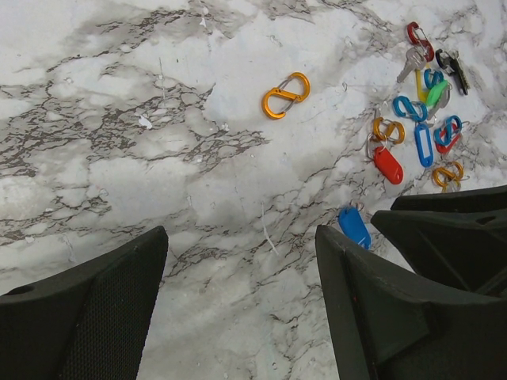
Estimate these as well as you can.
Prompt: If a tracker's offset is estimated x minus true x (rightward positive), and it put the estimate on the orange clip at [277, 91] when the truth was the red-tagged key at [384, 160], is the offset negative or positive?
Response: negative

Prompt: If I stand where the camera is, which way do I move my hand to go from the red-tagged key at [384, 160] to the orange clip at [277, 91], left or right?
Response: left

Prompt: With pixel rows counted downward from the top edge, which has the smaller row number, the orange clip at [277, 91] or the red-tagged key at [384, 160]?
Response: the orange clip

